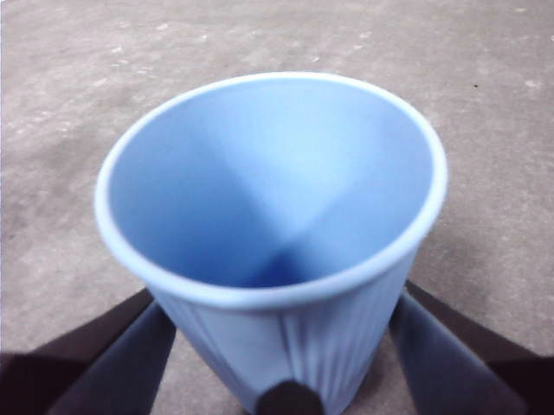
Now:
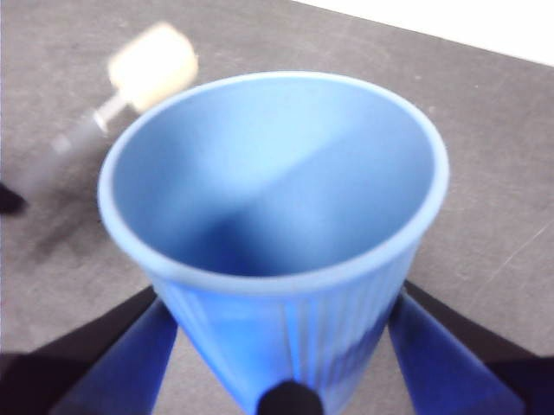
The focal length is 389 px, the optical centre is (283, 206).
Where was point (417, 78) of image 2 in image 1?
[519, 11]
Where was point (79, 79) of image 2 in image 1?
[56, 77]
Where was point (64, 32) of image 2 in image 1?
[57, 41]
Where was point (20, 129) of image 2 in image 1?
out of view
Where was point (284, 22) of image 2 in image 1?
out of view
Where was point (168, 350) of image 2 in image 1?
on the gripper
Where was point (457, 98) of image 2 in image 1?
out of view
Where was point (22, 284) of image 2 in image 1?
out of view
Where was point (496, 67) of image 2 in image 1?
out of view
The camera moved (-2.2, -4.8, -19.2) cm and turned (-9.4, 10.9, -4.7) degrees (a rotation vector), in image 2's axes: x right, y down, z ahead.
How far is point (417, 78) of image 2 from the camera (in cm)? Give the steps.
Match in image 1: (519, 11)
Lens distortion: small
With the camera's turn undone = (519, 11) rotated by (9.4, -10.9, 4.7) degrees = (461, -34)
Shift in y = -34 − 78 = -112 px
Pixels from centre = -34 − 206 = -240 px
Depth = (focal length × move down − pixels from centre × move ahead) ÷ shift = (389 × (-4.8) − (-240) × (-19.2)) ÷ (-112) = (-1867.2 − 4608) ÷ (-112) = -6475.2 ÷ (-112) = 57.8 cm
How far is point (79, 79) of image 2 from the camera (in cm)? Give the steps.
Match in image 1: (56, 77)
Lens distortion: small
With the camera's turn undone = (56, 77) rotated by (9.4, -10.9, 4.7) degrees = (-66, -53)
Shift in x = -66 − 79 = -145 px
Pixels from centre = -66 − 283 = -349 px
Depth = (focal length × move right − pixels from centre × move ahead) ÷ shift = (389 × (-2.2) − (-349) × (-19.2)) ÷ (-145) = (-855.8 − 6700.8) ÷ (-145) = -7556.6 ÷ (-145) = 52.1 cm
